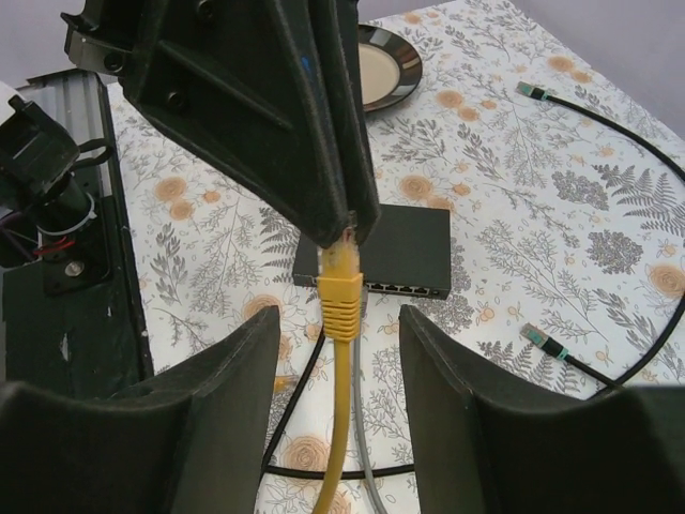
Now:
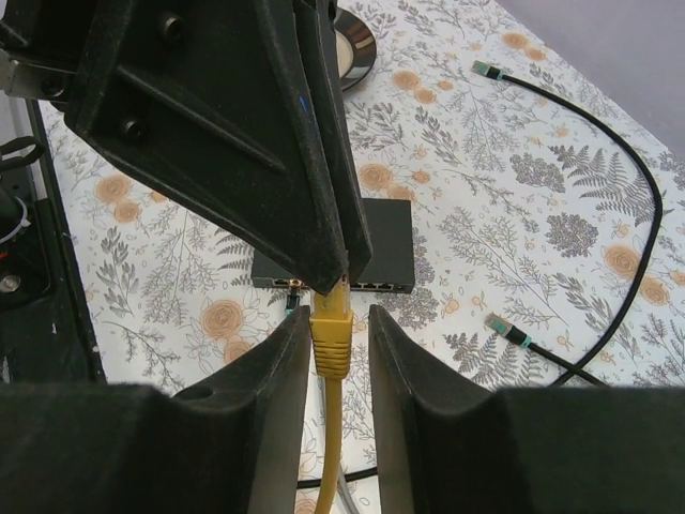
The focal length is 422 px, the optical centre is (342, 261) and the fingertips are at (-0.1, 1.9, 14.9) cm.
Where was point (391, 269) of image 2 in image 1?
[427, 274]
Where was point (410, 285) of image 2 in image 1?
[446, 291]
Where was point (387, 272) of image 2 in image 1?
[423, 276]
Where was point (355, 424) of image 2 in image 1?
[385, 422]
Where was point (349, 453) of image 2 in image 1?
[377, 449]
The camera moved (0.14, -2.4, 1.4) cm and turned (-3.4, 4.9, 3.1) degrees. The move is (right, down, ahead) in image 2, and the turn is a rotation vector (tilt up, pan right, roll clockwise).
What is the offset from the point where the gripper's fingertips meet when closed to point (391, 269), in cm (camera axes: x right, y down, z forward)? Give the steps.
Match in image 1: (427, 274)
Lens distortion: small
With the camera's turn undone = (427, 274) rotated by (3.4, -4.9, -3.1) degrees = (390, 245)
Shift in y = 245 - 269 = -24 px
Pixels from centre = 245 - 261 = -16 px
Depth = (focal length * move down - pixels from centre * move ahead) / shift = (422 * (-2.4) - (-16) * 1.4) / (-24) = (-1012.8 - (-22.4)) / (-24) = -990.4 / (-24) = 41.3 cm
Right of the camera = (x - centre x) * depth / focal length = (391 - 342) * 41.3 / 422 = 4.8 cm
Down from the camera = (y - centre y) * depth / focal length = (269 - 261) * 41.3 / 422 = 0.8 cm
Offset = (right, down, depth) - fingertips = (4.8, 0.8, 41.3) - (-0.1, 1.9, 14.9) = (4.9, -1.1, 26.4) cm
Between the fingers? no
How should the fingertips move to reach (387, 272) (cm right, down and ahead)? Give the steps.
Match in image 1: (423, 276)
Lens distortion: small
With the camera's turn undone = (423, 276) rotated by (3.4, -4.9, -3.1) degrees = (386, 248)
Shift in y = 248 - 272 = -24 px
Pixels from centre = 248 - 261 = -13 px
Depth = (focal length * move down - pixels from centre * move ahead) / shift = (422 * (-2.4) - (-13) * 1.4) / (-24) = (-1012.8 - (-18.2)) / (-24) = -994.6 / (-24) = 41.4 cm
Right of the camera = (x - centre x) * depth / focal length = (387 - 342) * 41.4 / 422 = 4.4 cm
Down from the camera = (y - centre y) * depth / focal length = (272 - 261) * 41.4 / 422 = 1.1 cm
Offset = (right, down, depth) - fingertips = (4.4, 1.1, 41.4) - (-0.1, 1.9, 14.9) = (4.5, -0.8, 26.5) cm
Between the fingers? no
